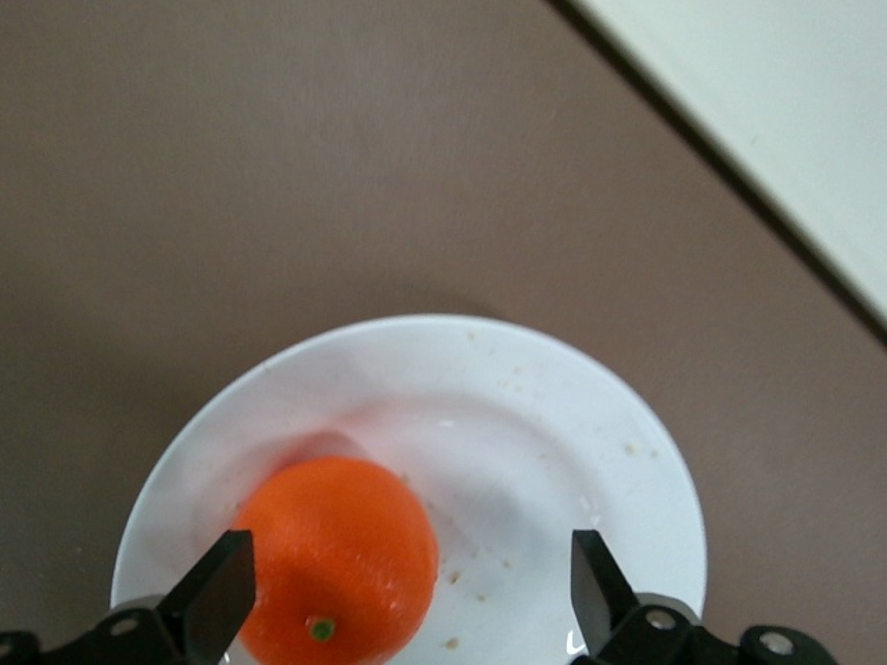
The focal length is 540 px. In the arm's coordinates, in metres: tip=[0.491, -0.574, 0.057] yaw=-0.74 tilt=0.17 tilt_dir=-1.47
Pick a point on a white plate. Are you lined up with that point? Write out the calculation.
White plate: pixel (524, 446)
Going straight down, the gripper lands at: (412, 527)
Offset right in the image ~ 0.046 m
Offset up in the image ~ 0.009 m
Image right, in the arm's axes = (cos(yaw), sin(yaw)) = (cos(-0.74), sin(-0.74)) = (0.738, -0.674)
Image up, in the arm's axes = (-sin(yaw), cos(yaw)) = (0.674, 0.738)
Move = offset right * image right + offset up * image up = 0.046 * (0.738, -0.674) + 0.009 * (0.674, 0.738) = (0.040, -0.024) m
Goal = tip + move = (0.491, -0.574) + (0.040, -0.024) = (0.531, -0.598) m
Length of the move = sqrt(0.040**2 + (-0.024)**2) = 0.047 m
Lined up (within 0.02 m)? 0.047 >= 0.02, so no
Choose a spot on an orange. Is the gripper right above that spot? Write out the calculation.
Orange: pixel (343, 534)
Going straight down, the gripper lands at: (412, 527)
Offset right in the image ~ -0.021 m
Offset up in the image ~ 0.005 m
Image right, in the arm's axes = (cos(yaw), sin(yaw)) = (cos(-0.74), sin(-0.74)) = (0.738, -0.674)
Image up, in the arm's axes = (-sin(yaw), cos(yaw)) = (0.674, 0.738)
Move = offset right * image right + offset up * image up = -0.021 * (0.738, -0.674) + 0.005 * (0.674, 0.738) = (-0.012, 0.018) m
Goal = tip + move = (0.491, -0.574) + (-0.012, 0.018) = (0.479, -0.556) m
Length of the move = sqrt((-0.012)**2 + 0.018**2) = 0.022 m
Lined up (within 0.02 m)? 0.022 >= 0.02, so no
